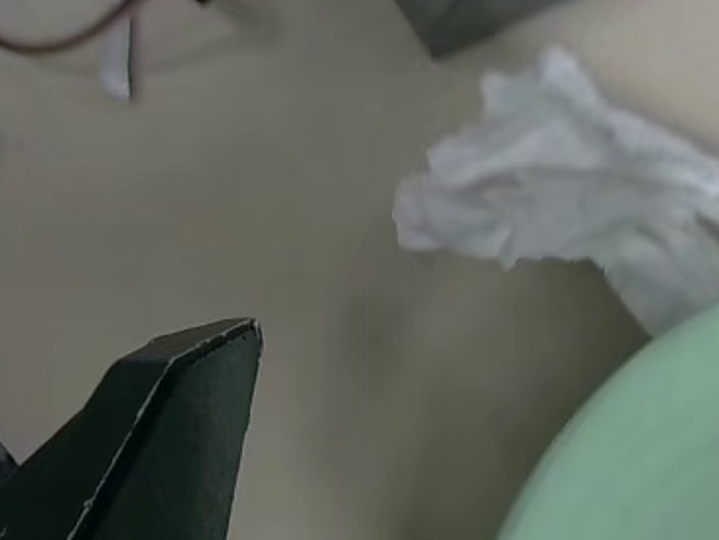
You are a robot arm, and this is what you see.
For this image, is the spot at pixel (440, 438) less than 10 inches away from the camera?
yes
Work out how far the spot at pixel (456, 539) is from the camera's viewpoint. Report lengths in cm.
It's 16 centimeters away.
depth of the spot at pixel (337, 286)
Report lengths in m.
About 0.16 meters.
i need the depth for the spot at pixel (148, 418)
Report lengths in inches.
3 inches.
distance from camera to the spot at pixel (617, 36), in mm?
Roughly 177 millimeters.
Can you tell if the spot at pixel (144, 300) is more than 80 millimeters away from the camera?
yes
